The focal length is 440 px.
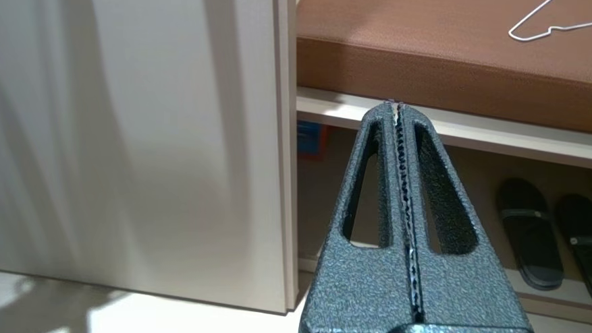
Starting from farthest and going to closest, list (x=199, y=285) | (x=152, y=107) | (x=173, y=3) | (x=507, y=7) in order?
(x=199, y=285) > (x=507, y=7) > (x=152, y=107) > (x=173, y=3)

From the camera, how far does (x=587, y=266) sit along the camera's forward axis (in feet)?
2.489

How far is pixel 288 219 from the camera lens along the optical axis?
0.656 metres

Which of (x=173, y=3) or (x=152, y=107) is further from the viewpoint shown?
(x=152, y=107)

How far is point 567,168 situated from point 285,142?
76.1cm

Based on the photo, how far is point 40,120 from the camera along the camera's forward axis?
618mm

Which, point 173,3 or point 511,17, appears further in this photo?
point 511,17

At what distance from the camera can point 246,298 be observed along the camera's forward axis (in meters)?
0.824

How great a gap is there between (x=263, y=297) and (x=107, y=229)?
0.284 m

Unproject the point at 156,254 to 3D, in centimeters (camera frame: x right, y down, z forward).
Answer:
(-23.0, 14.7, 78.4)

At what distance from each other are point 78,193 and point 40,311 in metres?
0.321

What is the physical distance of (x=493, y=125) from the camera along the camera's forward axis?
1.952 ft

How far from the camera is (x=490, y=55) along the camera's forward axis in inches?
22.32

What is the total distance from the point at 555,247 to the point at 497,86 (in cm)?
41.0

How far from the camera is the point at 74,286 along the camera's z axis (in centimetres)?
91.7

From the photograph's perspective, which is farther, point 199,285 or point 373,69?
point 199,285

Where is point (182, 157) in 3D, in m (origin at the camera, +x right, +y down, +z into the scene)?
(-0.147, -0.013, 0.605)

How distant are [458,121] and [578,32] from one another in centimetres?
25.0

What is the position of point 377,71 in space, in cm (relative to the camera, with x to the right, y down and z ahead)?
(11.8, -13.7, 61.6)

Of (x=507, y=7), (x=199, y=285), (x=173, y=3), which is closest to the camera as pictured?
(x=173, y=3)

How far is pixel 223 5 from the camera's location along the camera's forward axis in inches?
17.72

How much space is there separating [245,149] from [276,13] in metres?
0.192

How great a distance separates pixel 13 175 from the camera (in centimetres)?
71.6
